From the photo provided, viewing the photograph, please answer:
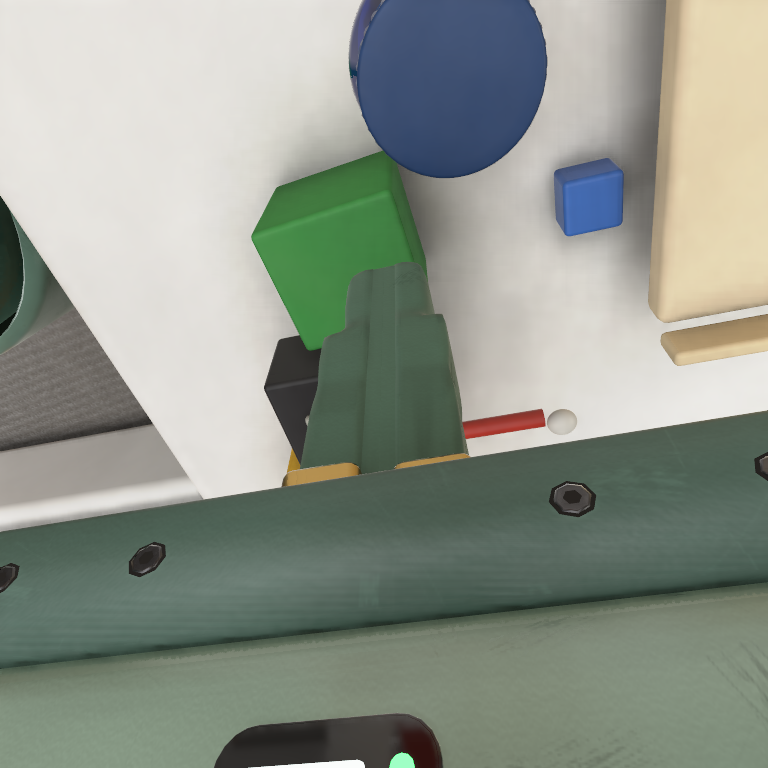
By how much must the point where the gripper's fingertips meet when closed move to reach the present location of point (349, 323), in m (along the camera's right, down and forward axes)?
(-0.010, 0.010, -0.025)

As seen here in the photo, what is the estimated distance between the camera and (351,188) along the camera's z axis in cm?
18.6

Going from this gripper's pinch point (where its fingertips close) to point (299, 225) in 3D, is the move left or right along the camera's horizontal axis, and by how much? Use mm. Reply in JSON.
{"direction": "left", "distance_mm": 30}

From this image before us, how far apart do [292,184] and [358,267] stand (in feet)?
0.176

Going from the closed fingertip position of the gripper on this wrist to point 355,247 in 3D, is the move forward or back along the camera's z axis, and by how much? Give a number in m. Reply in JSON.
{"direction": "forward", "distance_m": 0.033}

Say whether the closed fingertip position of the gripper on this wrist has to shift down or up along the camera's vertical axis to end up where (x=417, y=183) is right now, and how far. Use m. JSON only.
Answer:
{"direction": "up", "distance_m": 0.057}

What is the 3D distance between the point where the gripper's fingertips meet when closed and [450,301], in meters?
0.107

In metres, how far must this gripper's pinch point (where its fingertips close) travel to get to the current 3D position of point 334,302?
0.051

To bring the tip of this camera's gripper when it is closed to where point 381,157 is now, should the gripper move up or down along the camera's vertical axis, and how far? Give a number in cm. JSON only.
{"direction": "up", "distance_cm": 6.1}

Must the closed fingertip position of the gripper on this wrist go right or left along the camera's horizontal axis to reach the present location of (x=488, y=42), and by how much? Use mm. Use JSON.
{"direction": "right", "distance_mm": 21}

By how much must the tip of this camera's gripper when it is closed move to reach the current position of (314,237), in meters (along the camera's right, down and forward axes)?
(-0.026, -0.025, 0.031)

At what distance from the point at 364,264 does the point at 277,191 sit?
2.19 inches

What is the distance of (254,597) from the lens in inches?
2.31

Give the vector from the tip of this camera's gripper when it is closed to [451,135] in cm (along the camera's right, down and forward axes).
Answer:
(1.4, -3.7, -1.7)

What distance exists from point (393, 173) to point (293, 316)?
0.062m

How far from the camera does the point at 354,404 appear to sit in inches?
3.95

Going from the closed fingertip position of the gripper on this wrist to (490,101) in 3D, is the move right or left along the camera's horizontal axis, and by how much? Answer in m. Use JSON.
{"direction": "right", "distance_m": 0.023}

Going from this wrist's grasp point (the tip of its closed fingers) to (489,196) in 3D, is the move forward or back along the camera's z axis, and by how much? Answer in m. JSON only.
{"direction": "forward", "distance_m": 0.072}

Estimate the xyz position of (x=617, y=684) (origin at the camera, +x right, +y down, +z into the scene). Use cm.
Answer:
(1.8, 2.4, 4.3)

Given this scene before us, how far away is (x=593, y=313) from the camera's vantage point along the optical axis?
25.5 cm
